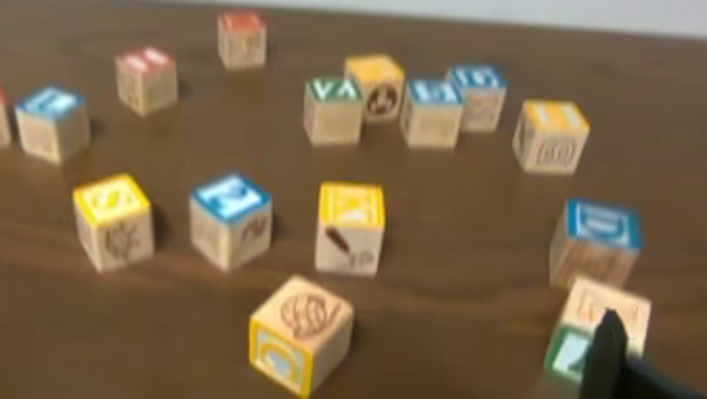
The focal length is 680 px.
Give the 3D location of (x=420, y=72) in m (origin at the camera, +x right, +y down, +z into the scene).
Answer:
(0.047, -0.093, 0.512)

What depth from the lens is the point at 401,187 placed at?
0.394m

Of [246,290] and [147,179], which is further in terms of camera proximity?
[147,179]

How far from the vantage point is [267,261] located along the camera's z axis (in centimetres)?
33.3

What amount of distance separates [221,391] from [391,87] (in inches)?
9.24

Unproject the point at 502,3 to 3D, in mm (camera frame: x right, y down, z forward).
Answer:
(121, -163, 588)

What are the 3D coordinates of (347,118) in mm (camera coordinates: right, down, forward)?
(-5, -49, 414)

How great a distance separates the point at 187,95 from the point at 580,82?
0.281 m

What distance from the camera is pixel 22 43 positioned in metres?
0.493

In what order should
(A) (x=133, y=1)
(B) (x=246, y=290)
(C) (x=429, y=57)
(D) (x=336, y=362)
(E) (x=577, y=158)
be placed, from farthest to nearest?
1. (A) (x=133, y=1)
2. (C) (x=429, y=57)
3. (E) (x=577, y=158)
4. (B) (x=246, y=290)
5. (D) (x=336, y=362)

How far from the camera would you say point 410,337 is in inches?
12.10

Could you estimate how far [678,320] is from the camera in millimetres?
337

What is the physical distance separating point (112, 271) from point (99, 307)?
23 millimetres

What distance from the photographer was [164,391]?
10.50 inches

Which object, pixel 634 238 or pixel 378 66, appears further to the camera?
pixel 378 66

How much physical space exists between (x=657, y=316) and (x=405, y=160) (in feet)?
0.500

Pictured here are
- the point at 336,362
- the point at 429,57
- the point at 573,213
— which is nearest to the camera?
the point at 336,362

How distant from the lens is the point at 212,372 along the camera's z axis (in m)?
0.277

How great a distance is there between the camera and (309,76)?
1.610ft

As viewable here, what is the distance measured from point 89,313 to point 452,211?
0.649ft

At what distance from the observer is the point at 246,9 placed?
57.5cm

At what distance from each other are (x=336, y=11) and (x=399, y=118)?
18.1cm

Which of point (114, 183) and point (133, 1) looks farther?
point (133, 1)
